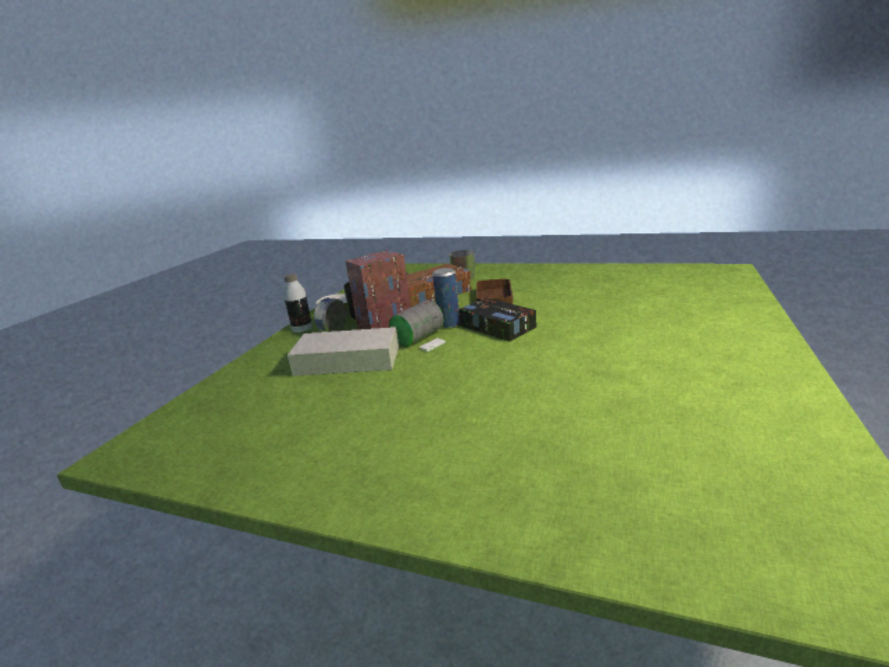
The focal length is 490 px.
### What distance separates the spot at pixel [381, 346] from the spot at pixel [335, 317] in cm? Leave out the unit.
25

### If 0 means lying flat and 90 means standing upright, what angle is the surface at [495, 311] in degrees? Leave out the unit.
2

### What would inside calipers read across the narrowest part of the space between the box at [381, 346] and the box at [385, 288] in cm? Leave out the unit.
4

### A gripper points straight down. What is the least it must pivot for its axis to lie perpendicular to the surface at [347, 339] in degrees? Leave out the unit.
0

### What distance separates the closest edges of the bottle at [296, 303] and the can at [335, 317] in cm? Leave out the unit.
6

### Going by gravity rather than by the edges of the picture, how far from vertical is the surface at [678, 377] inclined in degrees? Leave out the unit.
90

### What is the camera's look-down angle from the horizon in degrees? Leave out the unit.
23

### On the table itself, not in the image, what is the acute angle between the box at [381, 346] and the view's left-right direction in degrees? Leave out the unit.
3

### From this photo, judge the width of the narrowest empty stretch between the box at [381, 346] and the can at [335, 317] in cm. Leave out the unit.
7

